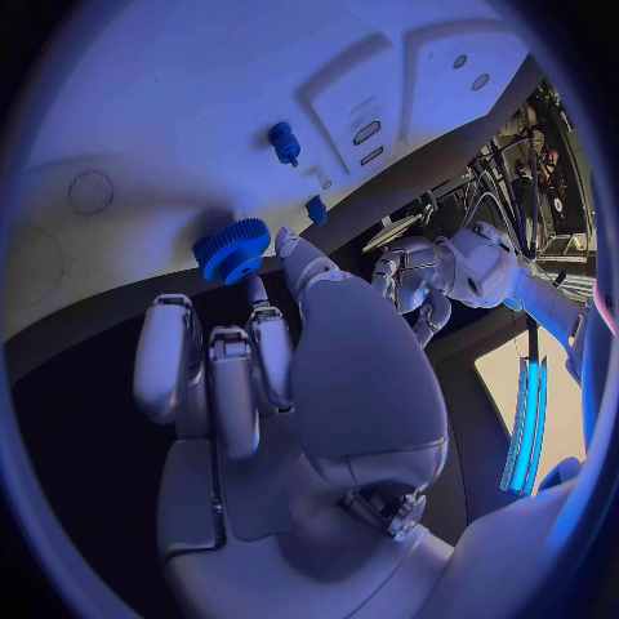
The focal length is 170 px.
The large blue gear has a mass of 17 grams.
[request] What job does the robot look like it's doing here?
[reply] Handling or assembling blue gears
[request] Between the surface at (x=432, y=208) and the surface at (x=230, y=262), which is at greater depth?
[reply] the surface at (x=432, y=208)
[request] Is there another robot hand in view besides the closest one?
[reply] Yes, a second robot hand is visible on the right.
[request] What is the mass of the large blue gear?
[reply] The large blue gear has a mass of 17 grams.
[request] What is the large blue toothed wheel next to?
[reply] It is next to the fingertips of the nearest robot hand.
